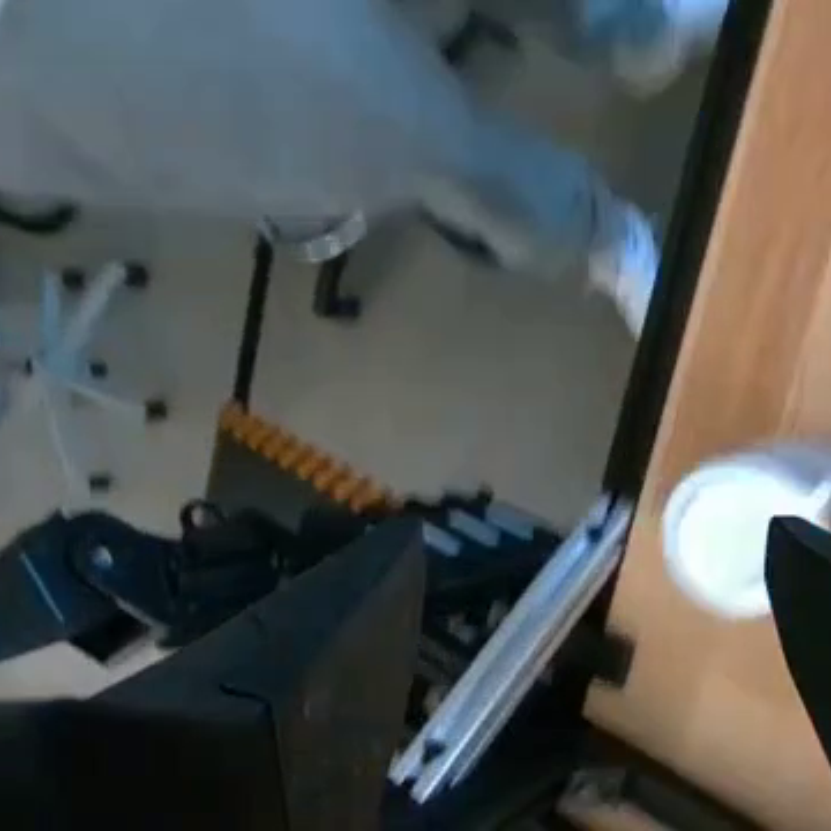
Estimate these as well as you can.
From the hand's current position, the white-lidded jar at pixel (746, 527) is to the right.
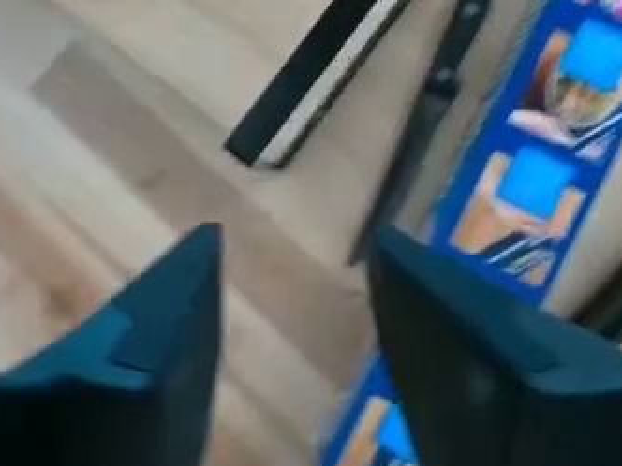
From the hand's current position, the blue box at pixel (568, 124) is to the right.
